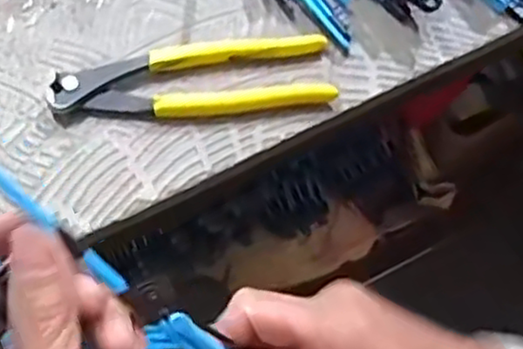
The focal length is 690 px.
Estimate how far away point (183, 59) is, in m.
0.407
